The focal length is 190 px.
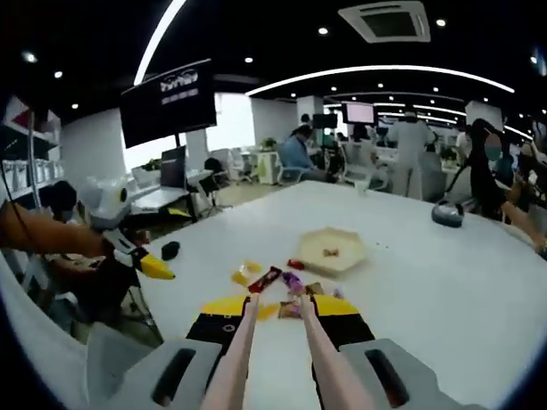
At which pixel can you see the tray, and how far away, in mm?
(331, 247), 541 mm

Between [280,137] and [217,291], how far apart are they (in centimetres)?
625.5

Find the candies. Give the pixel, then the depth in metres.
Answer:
(293, 282), 0.401 metres

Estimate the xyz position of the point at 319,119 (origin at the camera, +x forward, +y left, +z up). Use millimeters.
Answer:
(3677, -958, 1832)

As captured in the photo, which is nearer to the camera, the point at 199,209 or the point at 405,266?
the point at 405,266

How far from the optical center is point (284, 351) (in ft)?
0.84

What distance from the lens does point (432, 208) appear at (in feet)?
2.36

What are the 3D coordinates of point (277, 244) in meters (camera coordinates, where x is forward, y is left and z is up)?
(0.598, -0.011, -0.127)

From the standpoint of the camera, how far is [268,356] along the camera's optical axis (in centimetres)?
24.9

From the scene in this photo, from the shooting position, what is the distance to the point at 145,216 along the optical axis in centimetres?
28.2

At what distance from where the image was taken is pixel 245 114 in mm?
5347

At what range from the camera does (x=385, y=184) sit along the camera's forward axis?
2053mm

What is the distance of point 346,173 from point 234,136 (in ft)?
12.88

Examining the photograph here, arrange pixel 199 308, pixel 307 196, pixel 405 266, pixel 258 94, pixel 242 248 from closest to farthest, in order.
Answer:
pixel 199 308
pixel 405 266
pixel 242 248
pixel 307 196
pixel 258 94

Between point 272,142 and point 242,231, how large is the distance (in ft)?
13.40

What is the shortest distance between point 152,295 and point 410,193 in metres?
2.53

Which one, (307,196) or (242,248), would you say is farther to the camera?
(307,196)

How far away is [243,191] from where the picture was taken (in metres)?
3.99

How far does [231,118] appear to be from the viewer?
16.691ft
